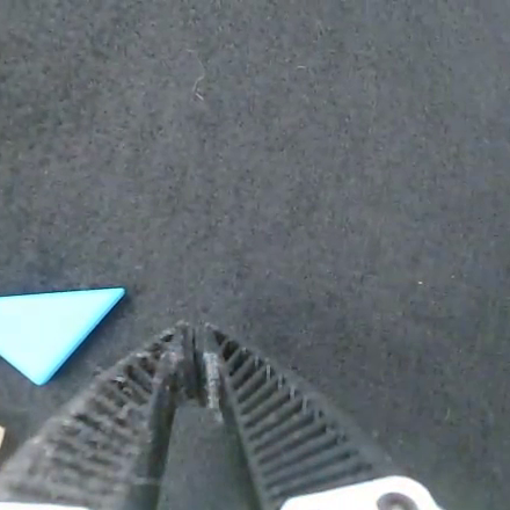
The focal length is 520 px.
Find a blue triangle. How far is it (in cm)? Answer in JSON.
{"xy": [41, 326], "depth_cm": 14.3}
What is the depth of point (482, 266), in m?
0.175
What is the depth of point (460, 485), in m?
0.164
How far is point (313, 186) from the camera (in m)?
0.169
